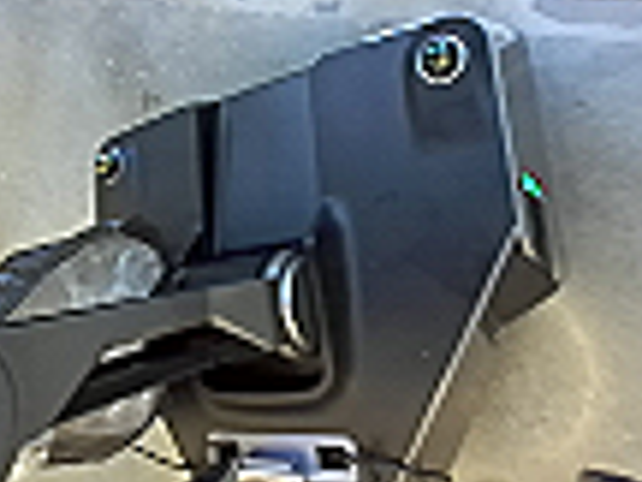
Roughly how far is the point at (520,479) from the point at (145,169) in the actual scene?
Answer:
717 millimeters
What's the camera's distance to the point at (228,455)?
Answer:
689 millimeters
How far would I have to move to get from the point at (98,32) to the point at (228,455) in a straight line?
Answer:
961 millimeters
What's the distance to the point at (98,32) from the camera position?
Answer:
1188 millimeters
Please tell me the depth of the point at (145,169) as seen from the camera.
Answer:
780 millimeters
